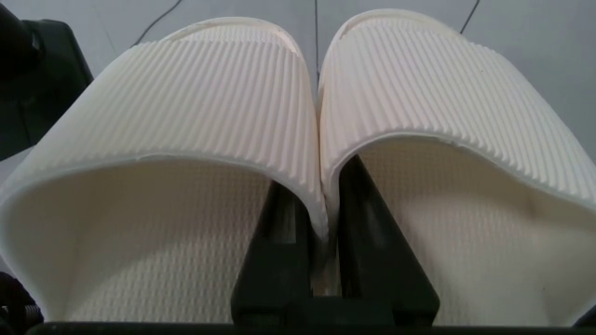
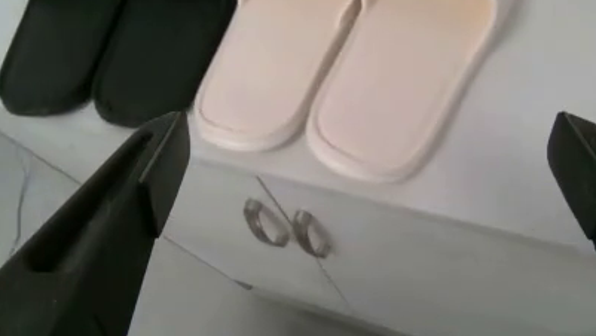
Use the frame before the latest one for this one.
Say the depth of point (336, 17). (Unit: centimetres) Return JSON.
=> {"answer_cm": 36.4}
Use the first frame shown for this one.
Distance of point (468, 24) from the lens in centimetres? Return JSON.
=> {"answer_cm": 36.7}
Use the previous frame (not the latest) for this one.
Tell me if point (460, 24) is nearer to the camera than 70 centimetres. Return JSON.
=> {"answer": true}
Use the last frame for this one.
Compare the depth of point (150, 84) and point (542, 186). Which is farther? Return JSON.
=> {"answer": "point (150, 84)"}
